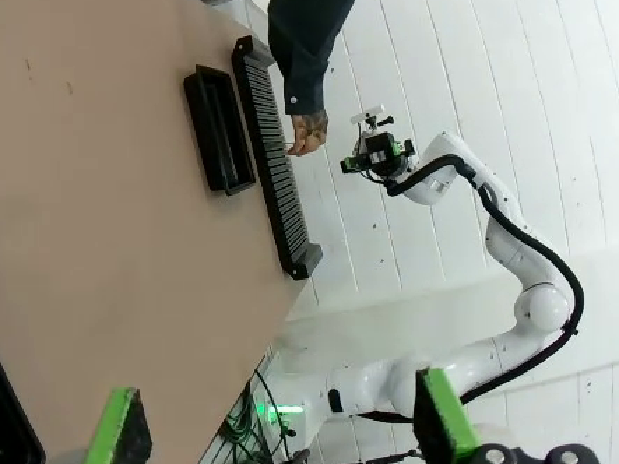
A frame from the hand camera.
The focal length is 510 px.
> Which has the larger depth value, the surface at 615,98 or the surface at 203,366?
surface at 615,98
